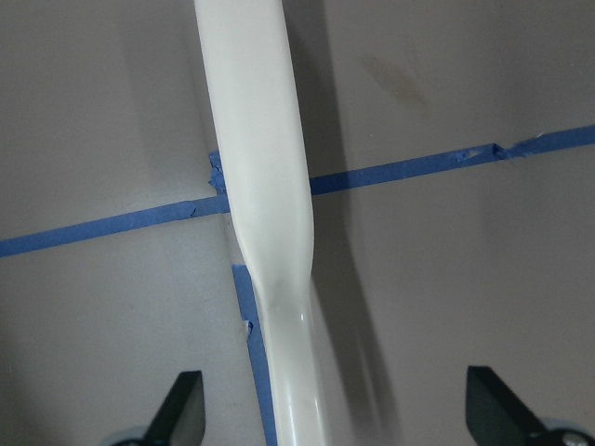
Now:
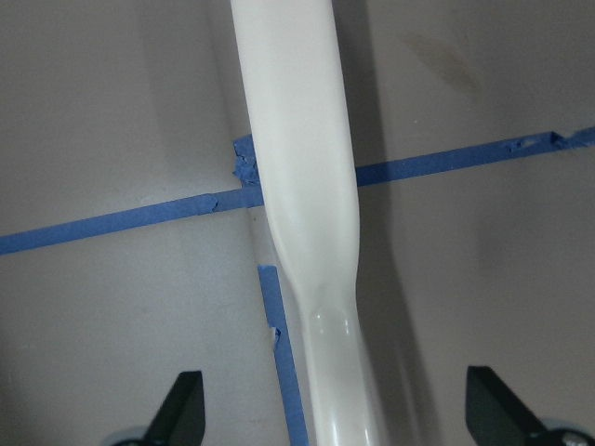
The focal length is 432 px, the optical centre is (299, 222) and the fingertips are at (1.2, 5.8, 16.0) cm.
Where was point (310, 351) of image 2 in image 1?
[269, 341]
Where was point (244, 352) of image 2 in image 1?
[221, 343]
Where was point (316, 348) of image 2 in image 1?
[274, 338]
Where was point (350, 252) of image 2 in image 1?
[305, 252]
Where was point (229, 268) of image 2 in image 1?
[206, 267]
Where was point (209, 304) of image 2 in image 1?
[188, 300]
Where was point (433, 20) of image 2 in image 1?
[387, 45]
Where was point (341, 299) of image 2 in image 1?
[296, 294]
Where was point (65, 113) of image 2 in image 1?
[58, 129]
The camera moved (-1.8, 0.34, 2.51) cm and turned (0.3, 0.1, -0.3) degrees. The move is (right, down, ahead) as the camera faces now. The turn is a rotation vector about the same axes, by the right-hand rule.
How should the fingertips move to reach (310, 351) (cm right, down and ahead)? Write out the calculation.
Same point in image 1: (269, 341)
Lens distortion: small
Without the rotation = (269, 341) rotated by (-0.3, -0.1, 0.3) degrees = (268, 343)
Parallax in x = 268 - 310 = -42 px
Pixels from centre = 268 - 299 = -31 px
Depth = (focal length * move right - pixels from centre * move ahead) / parallax = (432 * (-1.8) - (-31) * 2.51) / (-42) = (-777.6 - (-77.81)) / (-42) = -699.79 / (-42) = 16.7 cm
Right of the camera = (x - centre x) * depth / focal length = (310 - 299) * 16.7 / 432 = 0.4 cm
Down from the camera = (y - centre y) * depth / focal length = (351 - 222) * 16.7 / 432 = 5.0 cm
From the fingertips = (right, down, depth) - fingertips = (0.4, 5.0, 16.7) - (1.2, 5.8, 16.0) = (-0.8, -0.8, 0.7) cm
Would the fingertips close on that exact spot? maybe
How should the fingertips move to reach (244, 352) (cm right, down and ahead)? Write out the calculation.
Same point in image 1: (221, 343)
Lens distortion: small
Without the rotation = (221, 343) rotated by (-0.3, -0.1, 0.3) degrees = (219, 345)
Parallax in x = 219 - 244 = -25 px
Pixels from centre = 219 - 299 = -80 px
Depth = (focal length * move right - pixels from centre * move ahead) / parallax = (432 * (-1.8) - (-80) * 2.51) / (-25) = (-777.6 - (-200.8)) / (-25) = -576.8 / (-25) = 23.1 cm
Right of the camera = (x - centre x) * depth / focal length = (244 - 299) * 23.1 / 432 = -2.9 cm
Down from the camera = (y - centre y) * depth / focal length = (352 - 222) * 23.1 / 432 = 7.0 cm
From the fingertips = (right, down, depth) - fingertips = (-2.9, 7.0, 23.1) - (1.2, 5.8, 16.0) = (-4.1, 1.2, 7.1) cm
Would the fingertips close on that exact spot? no
